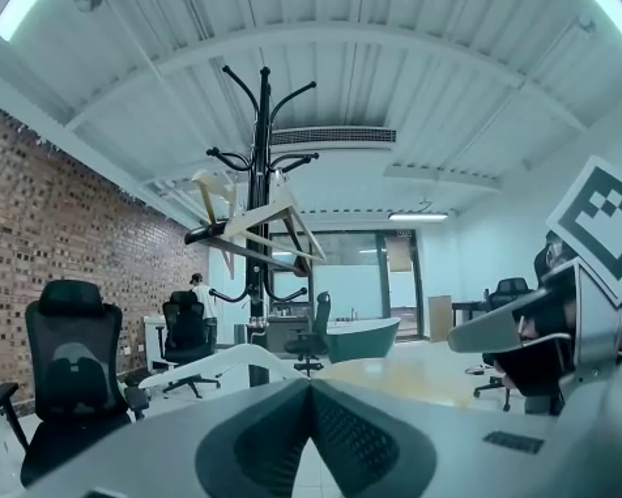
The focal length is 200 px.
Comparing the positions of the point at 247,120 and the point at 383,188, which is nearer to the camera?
the point at 247,120

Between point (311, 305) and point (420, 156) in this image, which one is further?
point (311, 305)

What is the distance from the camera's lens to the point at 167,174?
4667 millimetres

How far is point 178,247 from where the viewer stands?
6.728 meters

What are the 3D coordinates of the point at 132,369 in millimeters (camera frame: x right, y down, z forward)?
(-4809, 3117, 3594)

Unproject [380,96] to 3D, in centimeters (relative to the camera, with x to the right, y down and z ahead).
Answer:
(135.4, -298.5, 330.5)

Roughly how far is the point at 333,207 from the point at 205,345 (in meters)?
7.033

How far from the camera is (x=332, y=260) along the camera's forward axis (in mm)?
9431

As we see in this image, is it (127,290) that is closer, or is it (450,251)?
(127,290)

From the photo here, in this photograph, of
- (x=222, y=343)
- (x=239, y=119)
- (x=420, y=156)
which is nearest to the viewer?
(x=239, y=119)

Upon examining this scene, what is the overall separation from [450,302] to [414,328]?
2074 mm

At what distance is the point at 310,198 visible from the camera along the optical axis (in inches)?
302.19

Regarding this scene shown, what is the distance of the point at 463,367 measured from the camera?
4.181 m

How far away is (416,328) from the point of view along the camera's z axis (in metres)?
8.508

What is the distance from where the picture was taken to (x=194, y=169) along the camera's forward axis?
4.694m

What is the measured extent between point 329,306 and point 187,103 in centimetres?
562.2

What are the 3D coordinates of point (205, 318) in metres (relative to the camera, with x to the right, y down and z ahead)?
(-2.824, 1.818, 4.708)

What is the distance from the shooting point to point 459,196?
23.337 ft

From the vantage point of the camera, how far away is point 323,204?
8280mm

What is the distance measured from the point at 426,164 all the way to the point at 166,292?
9.357m

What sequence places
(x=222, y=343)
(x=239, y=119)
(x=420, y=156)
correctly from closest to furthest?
(x=239, y=119) < (x=420, y=156) < (x=222, y=343)

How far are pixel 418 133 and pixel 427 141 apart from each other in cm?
44.7

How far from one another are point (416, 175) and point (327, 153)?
127.77 inches
